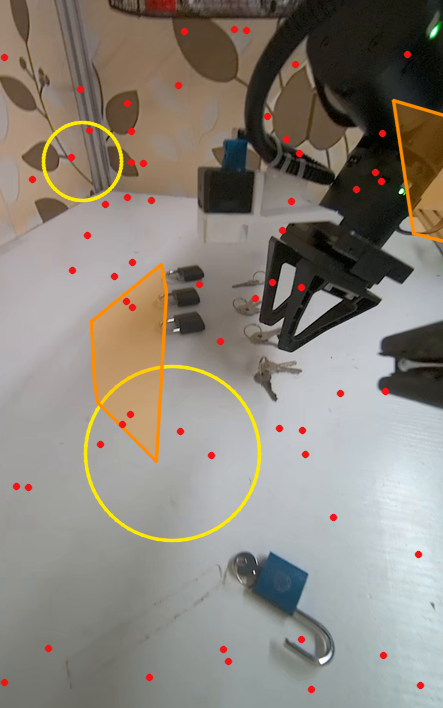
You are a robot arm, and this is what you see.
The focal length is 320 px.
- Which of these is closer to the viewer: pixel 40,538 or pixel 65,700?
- Pixel 65,700 is nearer the lens.
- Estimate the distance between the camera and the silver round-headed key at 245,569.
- About 20.0cm.
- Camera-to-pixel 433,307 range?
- 44.6cm from the camera.
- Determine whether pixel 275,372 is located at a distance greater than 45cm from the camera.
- no
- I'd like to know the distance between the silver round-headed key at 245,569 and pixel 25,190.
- They're about 73.3cm apart.
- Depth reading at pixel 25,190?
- 63.5cm or so.
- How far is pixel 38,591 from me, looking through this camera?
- 19.1cm, roughly.
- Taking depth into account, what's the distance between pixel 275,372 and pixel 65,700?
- Just about 27.2cm.
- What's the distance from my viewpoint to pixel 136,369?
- Pixel 136,369 sits about 33.9cm away.
